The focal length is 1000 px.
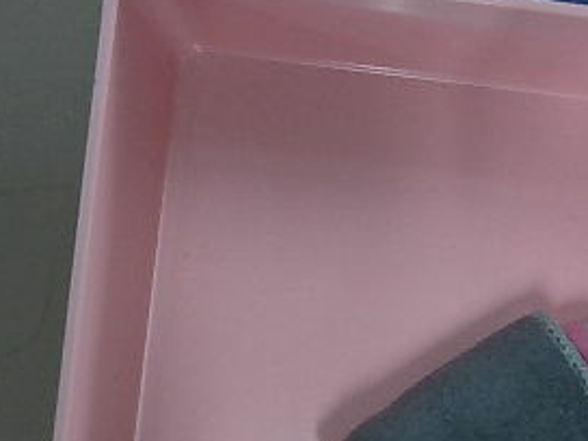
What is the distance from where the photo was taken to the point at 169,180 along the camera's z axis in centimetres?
41.1

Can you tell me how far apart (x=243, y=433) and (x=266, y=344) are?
0.038 m

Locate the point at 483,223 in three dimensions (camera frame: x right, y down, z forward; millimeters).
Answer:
(78, 1, 410)

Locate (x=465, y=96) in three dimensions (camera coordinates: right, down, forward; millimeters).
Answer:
(71, -51, 411)

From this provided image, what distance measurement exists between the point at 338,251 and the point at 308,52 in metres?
0.081

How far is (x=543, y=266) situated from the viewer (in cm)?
41.0

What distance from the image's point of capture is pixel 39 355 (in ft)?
1.354

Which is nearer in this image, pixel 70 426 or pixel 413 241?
pixel 70 426

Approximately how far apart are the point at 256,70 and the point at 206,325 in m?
0.106

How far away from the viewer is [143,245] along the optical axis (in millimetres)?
386

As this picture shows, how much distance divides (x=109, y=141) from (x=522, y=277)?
18.3 centimetres

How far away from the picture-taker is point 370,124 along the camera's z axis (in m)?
0.411

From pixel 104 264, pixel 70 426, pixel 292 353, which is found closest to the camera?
pixel 70 426

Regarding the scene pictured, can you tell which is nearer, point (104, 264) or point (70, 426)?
point (70, 426)

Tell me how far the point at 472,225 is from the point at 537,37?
9.6cm

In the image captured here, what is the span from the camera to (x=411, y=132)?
41.1 centimetres

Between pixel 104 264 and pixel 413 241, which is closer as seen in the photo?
pixel 104 264

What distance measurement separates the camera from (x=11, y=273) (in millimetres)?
413

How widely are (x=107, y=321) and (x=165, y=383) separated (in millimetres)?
74

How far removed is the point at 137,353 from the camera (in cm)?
39.8

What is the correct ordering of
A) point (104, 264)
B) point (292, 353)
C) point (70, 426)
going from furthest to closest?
point (292, 353)
point (104, 264)
point (70, 426)

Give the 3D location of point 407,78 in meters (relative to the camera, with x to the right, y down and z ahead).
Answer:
(0.047, -0.058, 0.411)

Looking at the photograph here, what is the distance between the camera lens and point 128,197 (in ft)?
1.163
